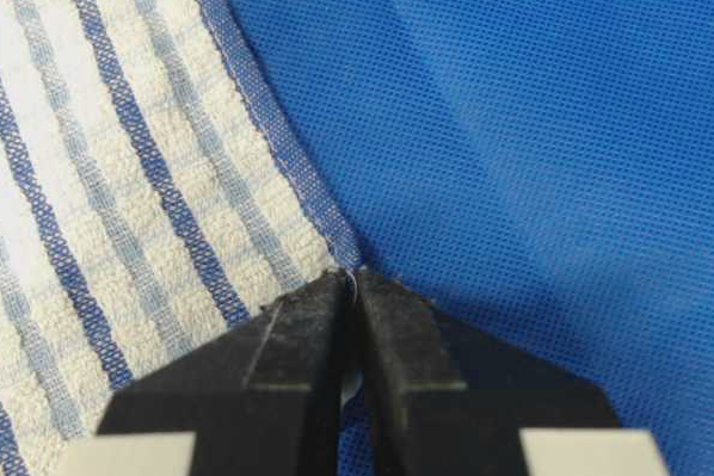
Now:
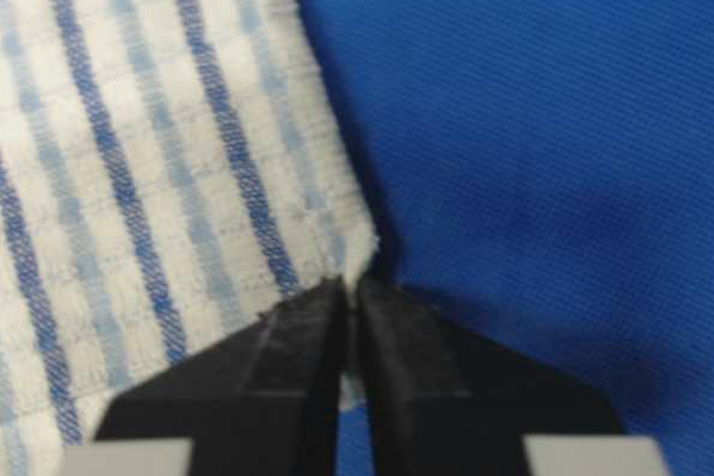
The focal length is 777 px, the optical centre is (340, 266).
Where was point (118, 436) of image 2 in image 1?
on the gripper
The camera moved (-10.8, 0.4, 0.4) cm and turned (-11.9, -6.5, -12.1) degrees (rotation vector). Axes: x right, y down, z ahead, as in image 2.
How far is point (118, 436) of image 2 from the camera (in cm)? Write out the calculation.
Same point in image 1: it moves with the camera, so can't triangulate
Depth by eye ≈ 7.6 cm
